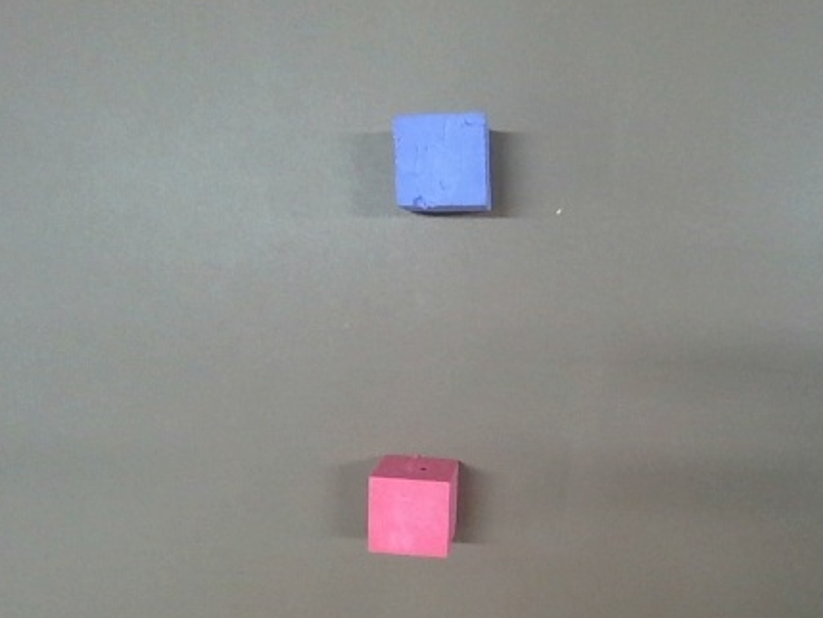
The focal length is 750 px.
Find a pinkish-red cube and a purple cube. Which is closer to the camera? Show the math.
Pinkish-red cube: pixel (413, 505), depth: about 54.5 cm
Purple cube: pixel (442, 162), depth: about 49.5 cm
Compare the depths: 49.5 < 54.5
Answer: purple cube
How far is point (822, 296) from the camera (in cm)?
55.8
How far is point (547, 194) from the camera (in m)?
0.551
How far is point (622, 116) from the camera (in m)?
0.538
